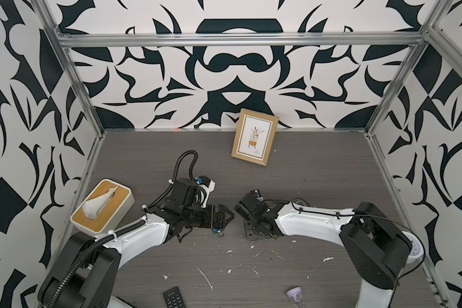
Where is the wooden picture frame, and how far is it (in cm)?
(254, 135), 109.7 cm
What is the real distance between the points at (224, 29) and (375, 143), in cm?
82.6
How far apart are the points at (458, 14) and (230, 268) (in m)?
1.00
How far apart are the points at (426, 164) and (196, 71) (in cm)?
86.3
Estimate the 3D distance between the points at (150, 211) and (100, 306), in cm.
22.7
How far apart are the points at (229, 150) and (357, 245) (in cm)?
71.0
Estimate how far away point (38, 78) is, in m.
0.88
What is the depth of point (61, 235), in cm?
98.5
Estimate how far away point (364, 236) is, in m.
0.49
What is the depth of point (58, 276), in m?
0.45
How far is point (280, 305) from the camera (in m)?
0.81
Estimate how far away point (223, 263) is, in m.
0.88
